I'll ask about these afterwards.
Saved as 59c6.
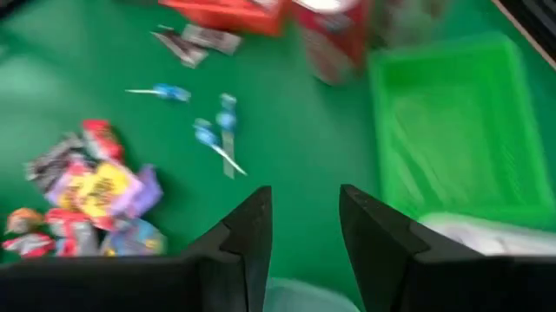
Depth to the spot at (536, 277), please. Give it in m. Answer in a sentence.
The spot at (536, 277) is at a depth of 0.034 meters.
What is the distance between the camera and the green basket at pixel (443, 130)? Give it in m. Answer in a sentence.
From the viewpoint of this photo, the green basket at pixel (443, 130) is 0.282 meters away.
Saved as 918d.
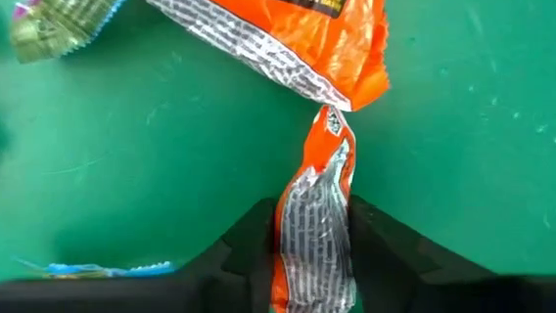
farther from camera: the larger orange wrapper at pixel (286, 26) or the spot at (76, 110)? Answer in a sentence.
Between the larger orange wrapper at pixel (286, 26) and the spot at (76, 110), the object deeper in the scene is the spot at (76, 110).
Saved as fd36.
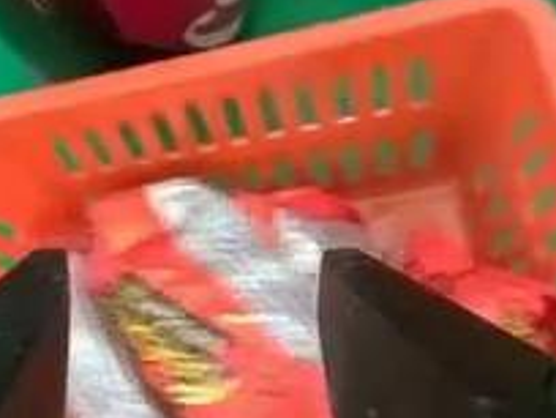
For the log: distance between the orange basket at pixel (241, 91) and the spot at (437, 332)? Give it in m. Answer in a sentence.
The orange basket at pixel (241, 91) and the spot at (437, 332) are 0.090 meters apart.
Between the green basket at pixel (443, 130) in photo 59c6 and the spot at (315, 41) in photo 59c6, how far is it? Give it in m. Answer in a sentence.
From the spot at (315, 41) in photo 59c6 to the green basket at pixel (443, 130) in photo 59c6 it is 0.156 meters.
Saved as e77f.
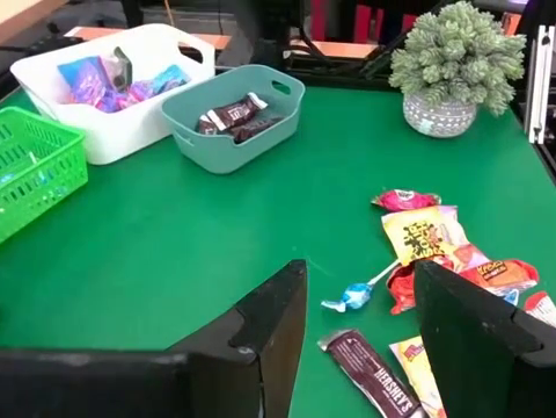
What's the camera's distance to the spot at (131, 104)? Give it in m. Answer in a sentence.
The depth of the spot at (131, 104) is 0.454 meters.
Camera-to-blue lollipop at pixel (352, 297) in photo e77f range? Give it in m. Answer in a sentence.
The camera's distance to the blue lollipop at pixel (352, 297) in photo e77f comes out to 0.291 meters.
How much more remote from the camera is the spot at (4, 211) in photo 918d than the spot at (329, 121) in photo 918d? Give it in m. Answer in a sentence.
Along the depth axis, the spot at (4, 211) in photo 918d lies beyond the spot at (329, 121) in photo 918d by 0.023 meters.
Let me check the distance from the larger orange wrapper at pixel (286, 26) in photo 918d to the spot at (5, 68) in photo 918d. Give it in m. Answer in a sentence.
The actual distance between the larger orange wrapper at pixel (286, 26) in photo 918d and the spot at (5, 68) in photo 918d is close to 0.093 meters.
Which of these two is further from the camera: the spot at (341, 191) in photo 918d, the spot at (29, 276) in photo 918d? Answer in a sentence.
As for the spot at (341, 191) in photo 918d and the spot at (29, 276) in photo 918d, the farther away is the spot at (29, 276) in photo 918d.
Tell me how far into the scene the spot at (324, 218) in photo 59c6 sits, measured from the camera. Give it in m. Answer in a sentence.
The depth at the spot at (324, 218) in photo 59c6 is 0.296 meters.
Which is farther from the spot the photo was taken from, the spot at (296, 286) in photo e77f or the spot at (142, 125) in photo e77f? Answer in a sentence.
Of the pair the spot at (296, 286) in photo e77f and the spot at (142, 125) in photo e77f, the one farther out is the spot at (142, 125) in photo e77f.
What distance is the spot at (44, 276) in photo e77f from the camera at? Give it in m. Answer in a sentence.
The camera sees the spot at (44, 276) in photo e77f at a depth of 0.337 meters.
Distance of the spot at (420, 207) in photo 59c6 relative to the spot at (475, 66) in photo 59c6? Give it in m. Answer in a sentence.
distance from the spot at (475, 66) in photo 59c6 to the spot at (420, 207) in photo 59c6 is roughly 0.146 meters
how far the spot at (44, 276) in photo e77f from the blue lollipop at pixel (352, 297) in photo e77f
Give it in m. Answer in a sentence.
The estimated distance from the blue lollipop at pixel (352, 297) in photo e77f to the spot at (44, 276) in photo e77f is 0.261 meters.
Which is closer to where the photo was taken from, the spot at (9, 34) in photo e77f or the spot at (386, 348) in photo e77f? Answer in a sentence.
Of the spot at (386, 348) in photo e77f and the spot at (9, 34) in photo e77f, the one nearer the lens is the spot at (386, 348) in photo e77f.
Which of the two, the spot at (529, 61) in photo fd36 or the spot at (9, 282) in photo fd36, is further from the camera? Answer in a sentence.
Of the spot at (529, 61) in photo fd36 and the spot at (9, 282) in photo fd36, the more distant from the viewpoint is the spot at (529, 61) in photo fd36.
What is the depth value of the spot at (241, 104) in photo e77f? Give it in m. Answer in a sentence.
From the lens, the spot at (241, 104) in photo e77f is about 0.485 meters away.
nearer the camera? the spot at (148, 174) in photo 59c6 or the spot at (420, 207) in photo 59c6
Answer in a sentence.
Comparing the spot at (148, 174) in photo 59c6 and the spot at (420, 207) in photo 59c6, the smaller distance from the camera belongs to the spot at (420, 207) in photo 59c6.
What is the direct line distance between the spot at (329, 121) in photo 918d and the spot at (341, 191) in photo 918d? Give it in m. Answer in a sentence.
Between the spot at (329, 121) in photo 918d and the spot at (341, 191) in photo 918d, the distance is 0.020 meters.
